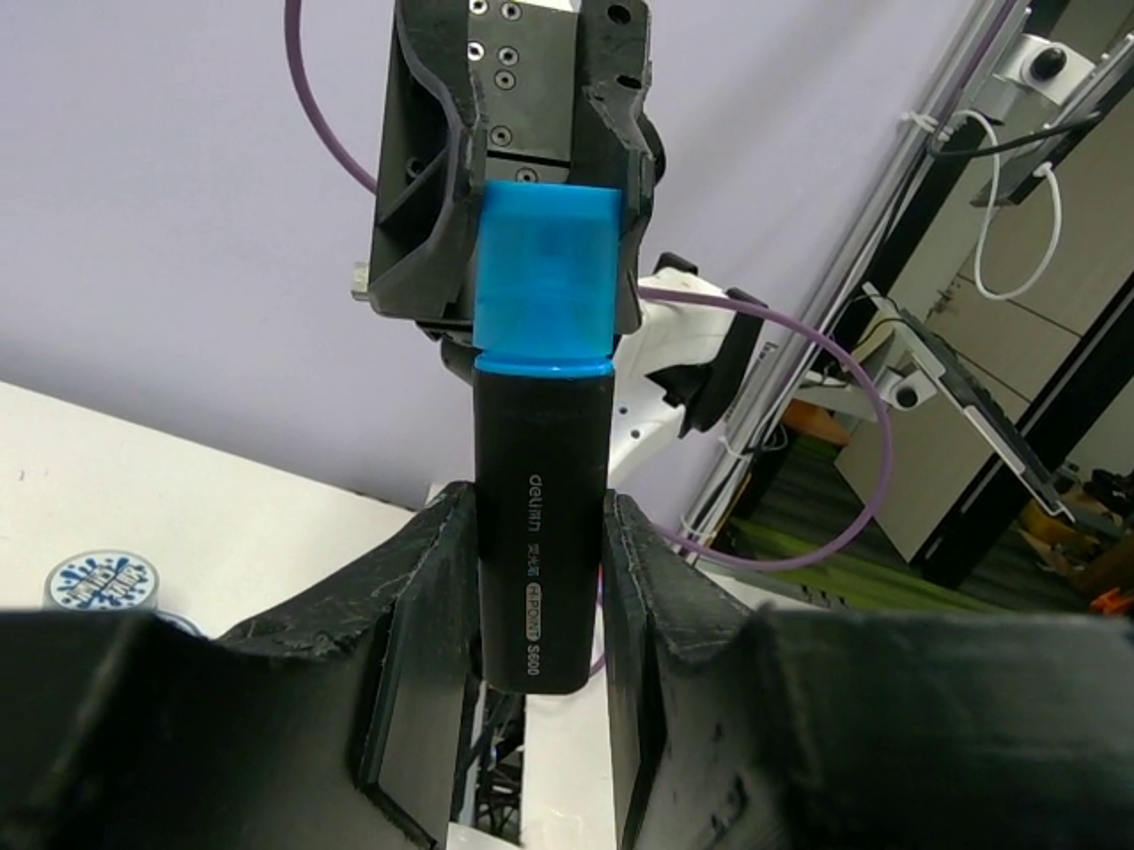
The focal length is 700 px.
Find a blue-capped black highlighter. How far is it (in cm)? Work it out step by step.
Location: (550, 238)
Edge pixels: (475, 436), (608, 441)
Span in the image = √((608 - 475)² + (441 - 436)²) = 133 px
Physical span ≈ 2.5 cm
Depth = focal length × physical span / span in the image = 700 × 2.5 / 133 = 13.2 cm
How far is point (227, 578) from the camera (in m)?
0.586
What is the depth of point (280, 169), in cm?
64.6
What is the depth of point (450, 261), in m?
0.150
